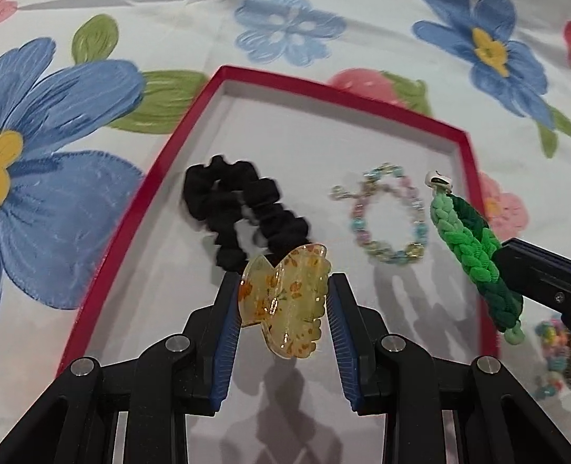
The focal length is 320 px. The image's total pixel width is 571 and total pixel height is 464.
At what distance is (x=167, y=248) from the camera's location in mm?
173

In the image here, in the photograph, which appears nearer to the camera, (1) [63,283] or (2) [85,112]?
(1) [63,283]

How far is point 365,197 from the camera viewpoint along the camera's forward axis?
21.5 centimetres

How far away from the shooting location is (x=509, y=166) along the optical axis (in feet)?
0.843

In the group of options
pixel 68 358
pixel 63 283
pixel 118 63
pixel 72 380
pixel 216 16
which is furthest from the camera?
pixel 216 16

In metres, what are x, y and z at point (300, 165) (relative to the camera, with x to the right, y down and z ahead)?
(0.010, -0.045, 0.219)

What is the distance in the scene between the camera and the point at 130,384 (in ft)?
0.232

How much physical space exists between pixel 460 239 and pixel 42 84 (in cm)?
31.0

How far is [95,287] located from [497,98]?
1.400 ft

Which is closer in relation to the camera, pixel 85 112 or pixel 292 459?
pixel 292 459

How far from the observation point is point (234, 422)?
137 mm

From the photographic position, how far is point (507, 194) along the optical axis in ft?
0.790

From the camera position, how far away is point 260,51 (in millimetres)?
270

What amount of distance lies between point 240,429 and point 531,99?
0.510 metres

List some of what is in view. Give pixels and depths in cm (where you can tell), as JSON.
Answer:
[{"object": "green braided band", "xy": [476, 249]}, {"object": "black scrunchie", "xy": [235, 213], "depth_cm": 17.6}, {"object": "pastel bead bracelet", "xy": [391, 218]}, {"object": "shallow red-rimmed box", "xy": [173, 149], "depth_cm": 19.0}]

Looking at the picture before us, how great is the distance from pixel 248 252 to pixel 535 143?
0.346 meters

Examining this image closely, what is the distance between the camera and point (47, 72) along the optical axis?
0.641 feet

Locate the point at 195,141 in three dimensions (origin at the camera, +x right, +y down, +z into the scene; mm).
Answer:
(-61, -60, 208)
